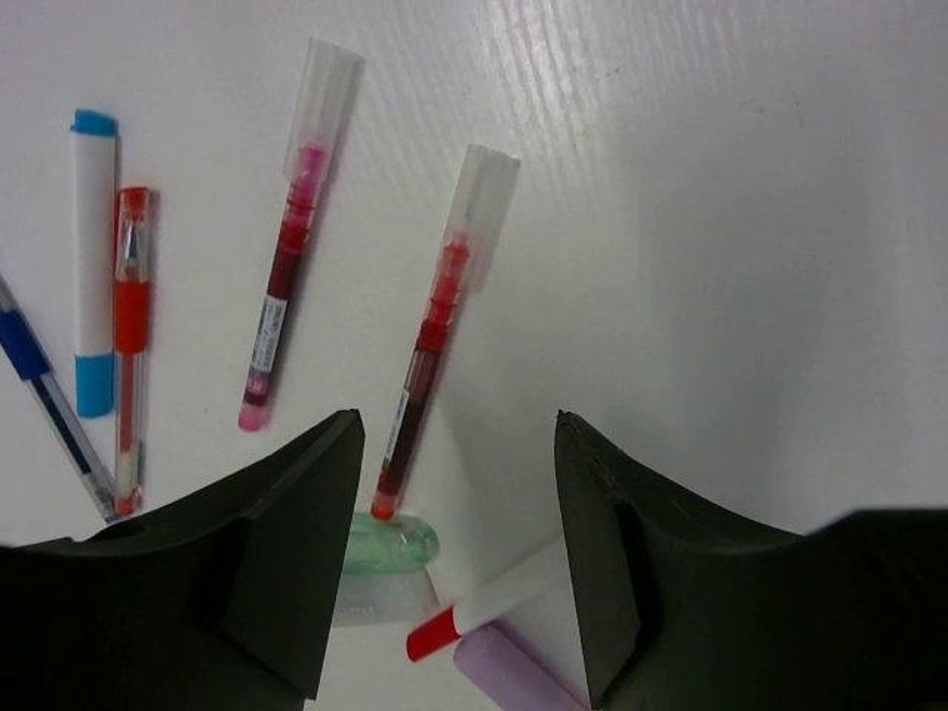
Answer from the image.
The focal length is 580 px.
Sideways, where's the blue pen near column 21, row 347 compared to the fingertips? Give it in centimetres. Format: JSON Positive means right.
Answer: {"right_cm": -18.5}
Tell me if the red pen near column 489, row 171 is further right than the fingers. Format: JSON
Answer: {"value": true}
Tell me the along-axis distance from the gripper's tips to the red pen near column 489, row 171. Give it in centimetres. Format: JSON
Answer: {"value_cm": 7.5}
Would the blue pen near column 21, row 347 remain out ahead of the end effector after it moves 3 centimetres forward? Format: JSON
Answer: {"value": true}
